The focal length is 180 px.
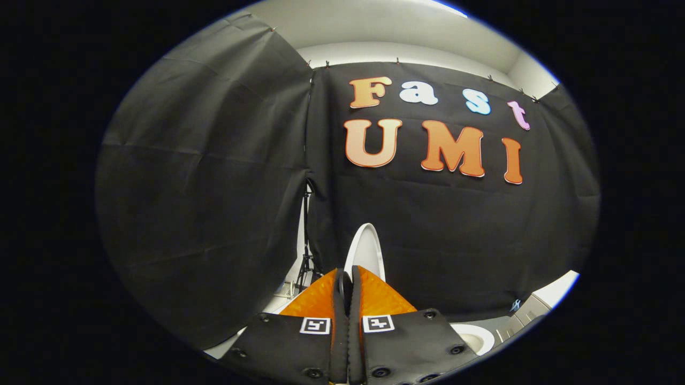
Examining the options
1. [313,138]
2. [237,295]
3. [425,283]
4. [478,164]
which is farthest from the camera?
[313,138]

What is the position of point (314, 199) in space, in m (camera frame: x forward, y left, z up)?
(1.125, 0.216, -0.002)

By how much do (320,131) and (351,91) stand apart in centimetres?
41.4

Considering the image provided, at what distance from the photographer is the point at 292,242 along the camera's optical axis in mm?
1002

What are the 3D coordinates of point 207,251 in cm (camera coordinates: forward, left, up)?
(44.2, 49.0, -20.7)

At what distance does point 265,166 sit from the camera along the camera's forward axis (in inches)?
30.13

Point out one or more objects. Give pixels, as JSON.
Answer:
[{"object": "toilet lid", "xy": [365, 246]}]

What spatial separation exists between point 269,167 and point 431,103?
1.03 metres

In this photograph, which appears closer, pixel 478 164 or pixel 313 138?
pixel 478 164

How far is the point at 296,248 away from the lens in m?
1.04

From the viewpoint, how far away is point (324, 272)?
1175mm

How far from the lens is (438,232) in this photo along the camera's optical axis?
850 mm

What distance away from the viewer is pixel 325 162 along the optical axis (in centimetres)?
111.0

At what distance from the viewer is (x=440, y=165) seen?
83.8 cm

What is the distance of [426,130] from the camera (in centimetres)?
85.7

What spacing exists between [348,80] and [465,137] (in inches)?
37.10

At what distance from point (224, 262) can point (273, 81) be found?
1.05 m

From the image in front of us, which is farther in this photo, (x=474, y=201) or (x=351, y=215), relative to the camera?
(x=351, y=215)
